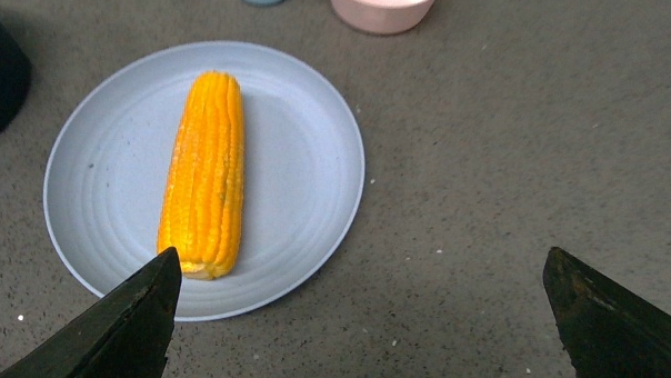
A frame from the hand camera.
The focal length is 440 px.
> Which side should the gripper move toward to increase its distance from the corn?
Right.
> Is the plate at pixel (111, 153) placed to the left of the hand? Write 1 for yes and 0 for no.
1
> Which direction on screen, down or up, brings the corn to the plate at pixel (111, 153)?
Up.
